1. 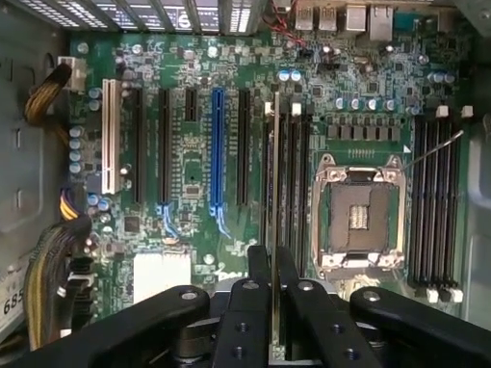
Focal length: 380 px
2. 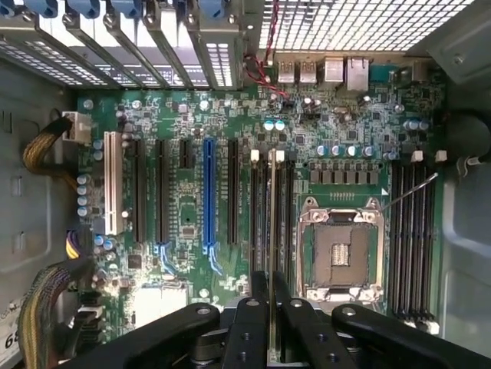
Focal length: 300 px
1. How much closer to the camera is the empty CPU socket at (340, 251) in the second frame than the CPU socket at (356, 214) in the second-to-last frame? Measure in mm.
41mm
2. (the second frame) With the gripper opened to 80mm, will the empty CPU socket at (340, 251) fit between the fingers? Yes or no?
yes
